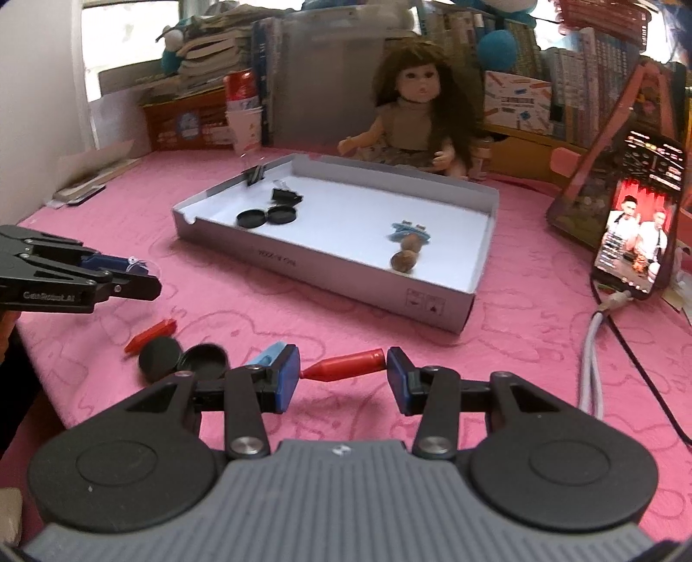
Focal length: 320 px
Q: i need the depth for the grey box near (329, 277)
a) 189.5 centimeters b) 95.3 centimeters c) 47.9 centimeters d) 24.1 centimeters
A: d) 24.1 centimeters
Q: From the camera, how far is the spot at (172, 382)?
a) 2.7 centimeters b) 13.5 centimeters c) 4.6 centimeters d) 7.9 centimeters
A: d) 7.9 centimeters
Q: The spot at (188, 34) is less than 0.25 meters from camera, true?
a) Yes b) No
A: b) No
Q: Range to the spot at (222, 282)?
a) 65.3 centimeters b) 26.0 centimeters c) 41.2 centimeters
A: b) 26.0 centimeters
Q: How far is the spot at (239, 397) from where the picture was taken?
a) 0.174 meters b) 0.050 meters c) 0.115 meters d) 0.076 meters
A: d) 0.076 meters
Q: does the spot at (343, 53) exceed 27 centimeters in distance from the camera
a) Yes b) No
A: a) Yes
